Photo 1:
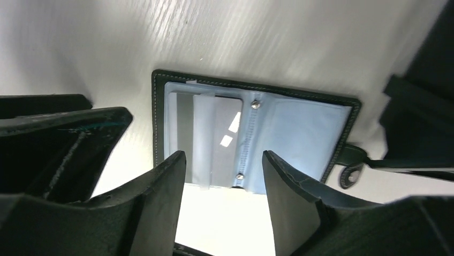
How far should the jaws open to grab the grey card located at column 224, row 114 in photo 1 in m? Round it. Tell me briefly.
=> 0.05 m
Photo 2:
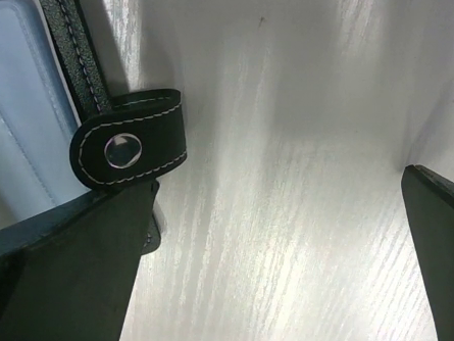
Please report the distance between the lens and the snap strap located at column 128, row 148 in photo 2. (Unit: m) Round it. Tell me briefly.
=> 0.12 m or so.
